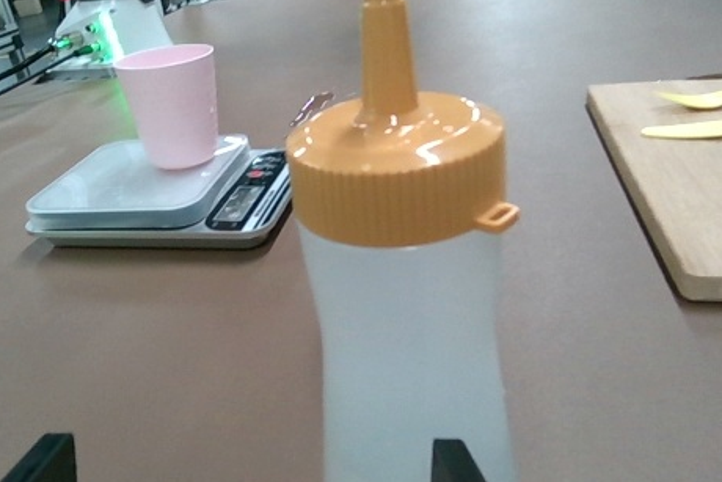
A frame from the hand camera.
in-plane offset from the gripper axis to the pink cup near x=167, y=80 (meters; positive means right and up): -0.080, 0.132
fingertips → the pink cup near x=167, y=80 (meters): 0.322
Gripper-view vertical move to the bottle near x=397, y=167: up
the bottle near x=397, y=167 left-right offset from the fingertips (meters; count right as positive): 0.031
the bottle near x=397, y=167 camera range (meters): 0.125
